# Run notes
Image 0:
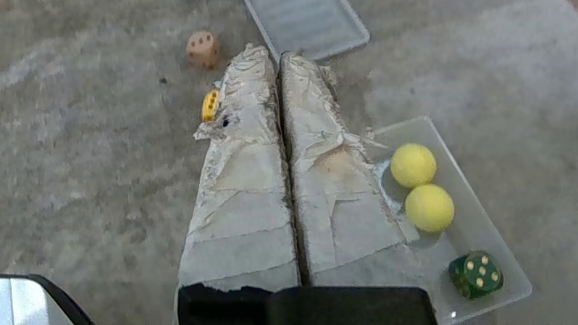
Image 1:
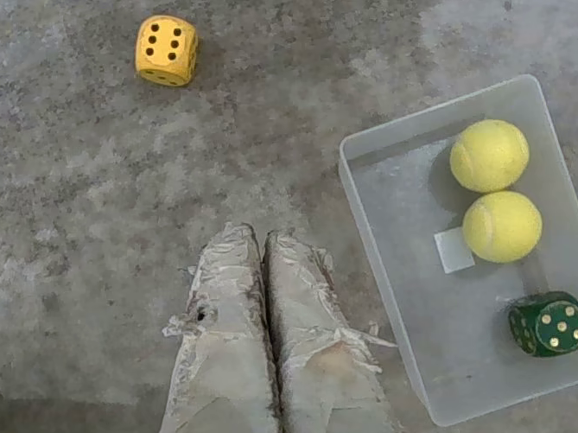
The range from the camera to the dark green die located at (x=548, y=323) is 0.499 m.
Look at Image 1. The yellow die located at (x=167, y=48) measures 0.056 m across.
